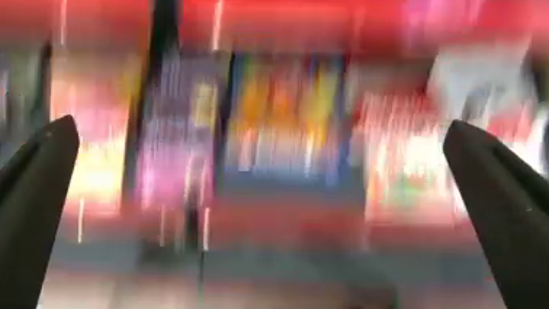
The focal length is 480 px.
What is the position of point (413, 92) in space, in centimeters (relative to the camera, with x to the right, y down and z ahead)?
(20.1, -9.1, 72.0)

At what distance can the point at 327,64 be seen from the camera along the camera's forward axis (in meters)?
0.71

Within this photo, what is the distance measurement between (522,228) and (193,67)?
24.50 inches

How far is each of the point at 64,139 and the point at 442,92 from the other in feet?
2.19

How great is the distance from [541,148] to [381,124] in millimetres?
230

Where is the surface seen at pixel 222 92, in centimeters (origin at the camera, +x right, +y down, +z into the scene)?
(-7.6, -9.0, 69.0)

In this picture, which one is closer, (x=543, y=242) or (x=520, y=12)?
(x=543, y=242)

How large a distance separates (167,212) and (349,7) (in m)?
0.43

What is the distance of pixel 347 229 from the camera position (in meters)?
0.67

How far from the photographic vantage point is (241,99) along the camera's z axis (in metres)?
0.69

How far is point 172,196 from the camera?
0.64m

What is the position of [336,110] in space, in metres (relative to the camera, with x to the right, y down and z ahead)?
(0.088, -0.062, 0.701)

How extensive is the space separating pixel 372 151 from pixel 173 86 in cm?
29.9

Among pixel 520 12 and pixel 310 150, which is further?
pixel 310 150

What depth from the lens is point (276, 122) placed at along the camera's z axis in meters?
0.68

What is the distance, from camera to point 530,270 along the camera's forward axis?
96mm

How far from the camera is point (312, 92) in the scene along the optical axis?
70.8 cm

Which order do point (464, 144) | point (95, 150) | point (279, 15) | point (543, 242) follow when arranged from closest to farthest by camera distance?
1. point (543, 242)
2. point (464, 144)
3. point (279, 15)
4. point (95, 150)

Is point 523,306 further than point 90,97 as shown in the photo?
No

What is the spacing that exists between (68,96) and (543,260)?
0.68 m

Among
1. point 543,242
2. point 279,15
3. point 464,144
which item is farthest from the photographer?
point 279,15

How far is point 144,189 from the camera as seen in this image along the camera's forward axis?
64.4 cm

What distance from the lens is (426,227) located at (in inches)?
26.66
